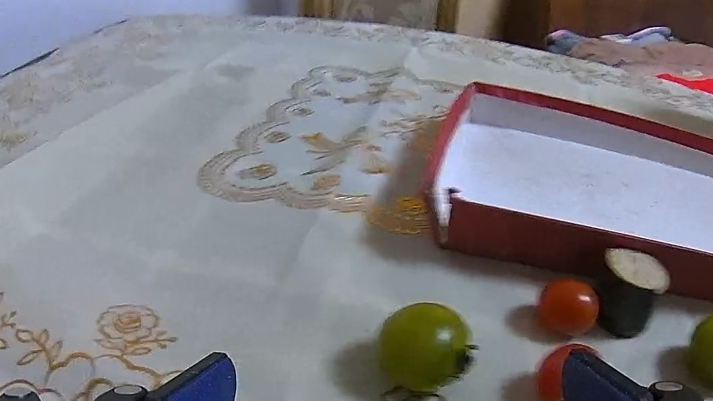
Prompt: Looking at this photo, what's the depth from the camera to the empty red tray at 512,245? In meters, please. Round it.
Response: 0.25 m

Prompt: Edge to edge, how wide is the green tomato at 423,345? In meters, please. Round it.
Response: 0.04 m

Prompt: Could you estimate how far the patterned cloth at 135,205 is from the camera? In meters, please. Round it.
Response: 0.26 m

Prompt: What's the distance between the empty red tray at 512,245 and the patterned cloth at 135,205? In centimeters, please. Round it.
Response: 21 cm

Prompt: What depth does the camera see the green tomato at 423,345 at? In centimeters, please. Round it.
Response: 17 cm

